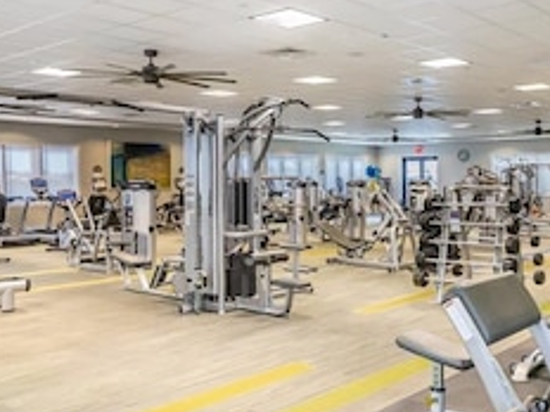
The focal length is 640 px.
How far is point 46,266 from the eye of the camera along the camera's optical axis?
10270 millimetres

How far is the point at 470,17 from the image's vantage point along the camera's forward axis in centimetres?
598

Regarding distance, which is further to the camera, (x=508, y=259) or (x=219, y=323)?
(x=508, y=259)

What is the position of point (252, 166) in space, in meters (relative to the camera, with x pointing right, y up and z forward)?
(-0.18, 0.41, 6.68)

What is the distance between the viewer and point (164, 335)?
18.5 feet

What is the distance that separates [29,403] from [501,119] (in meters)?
13.7

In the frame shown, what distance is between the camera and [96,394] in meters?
4.14

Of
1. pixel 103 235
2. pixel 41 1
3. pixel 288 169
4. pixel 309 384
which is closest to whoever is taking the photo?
pixel 309 384

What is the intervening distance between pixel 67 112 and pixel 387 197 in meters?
8.01

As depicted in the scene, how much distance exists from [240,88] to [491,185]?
5053 mm

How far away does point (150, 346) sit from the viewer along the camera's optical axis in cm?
525

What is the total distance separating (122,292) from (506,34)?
523 centimetres

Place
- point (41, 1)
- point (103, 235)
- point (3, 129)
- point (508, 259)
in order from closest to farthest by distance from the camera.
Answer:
point (41, 1), point (508, 259), point (103, 235), point (3, 129)

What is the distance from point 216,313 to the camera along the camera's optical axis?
21.1ft

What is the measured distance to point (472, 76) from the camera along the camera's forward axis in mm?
9248

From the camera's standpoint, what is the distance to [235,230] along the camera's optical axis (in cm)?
648

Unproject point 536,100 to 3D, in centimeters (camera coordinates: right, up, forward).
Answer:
(515, 206, 1194)

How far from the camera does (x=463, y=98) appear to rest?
1169 cm

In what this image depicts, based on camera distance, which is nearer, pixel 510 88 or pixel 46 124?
pixel 510 88

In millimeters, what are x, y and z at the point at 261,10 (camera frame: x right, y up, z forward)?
(-80, 1801, 5961)

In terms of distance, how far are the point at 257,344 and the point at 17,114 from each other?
11546mm

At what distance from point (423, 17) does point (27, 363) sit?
4.45 m

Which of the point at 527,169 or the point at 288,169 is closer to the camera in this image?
the point at 527,169
